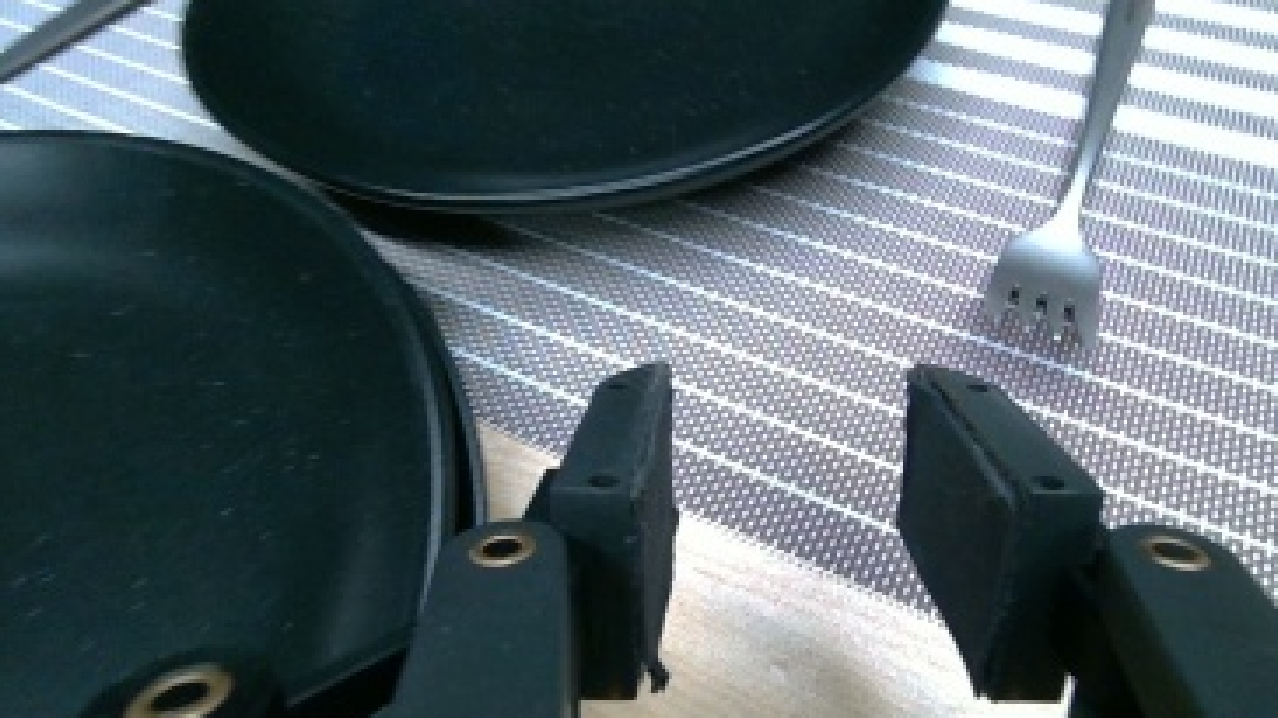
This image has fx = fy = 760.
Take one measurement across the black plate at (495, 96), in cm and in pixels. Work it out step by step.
Physical size ≈ 15.8 cm
Opposite edges: (201, 98), (873, 98)
Size in pixels = 873 − 201 = 672 px
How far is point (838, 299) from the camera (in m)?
0.174
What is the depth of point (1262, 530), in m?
0.139
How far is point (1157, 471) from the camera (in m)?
0.147
